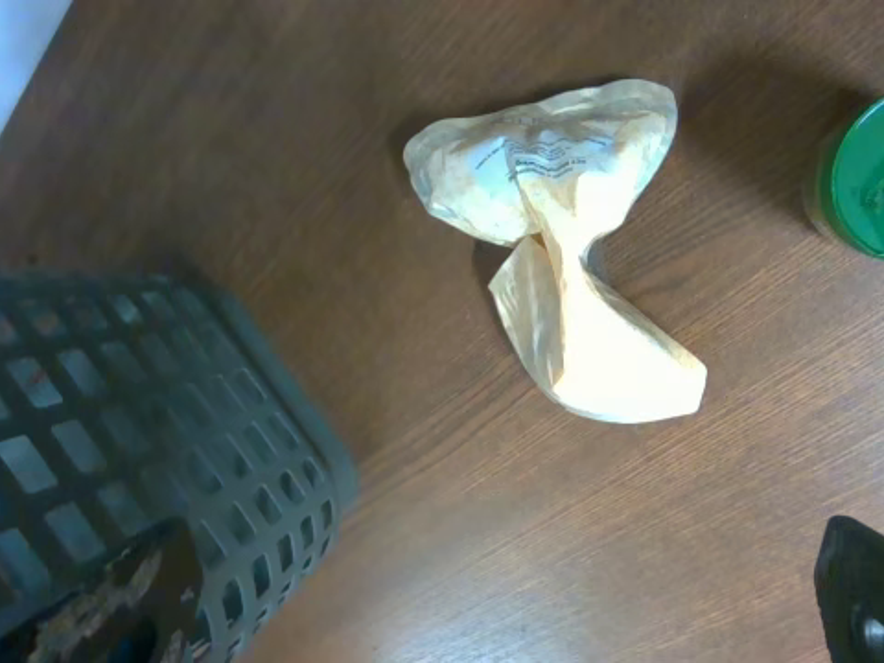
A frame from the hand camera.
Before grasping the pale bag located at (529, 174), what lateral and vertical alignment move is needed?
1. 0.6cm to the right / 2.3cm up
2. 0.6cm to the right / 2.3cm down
1. 0.6cm to the right / 2.3cm up
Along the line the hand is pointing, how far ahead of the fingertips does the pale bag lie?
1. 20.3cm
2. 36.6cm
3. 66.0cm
1. 20.3cm
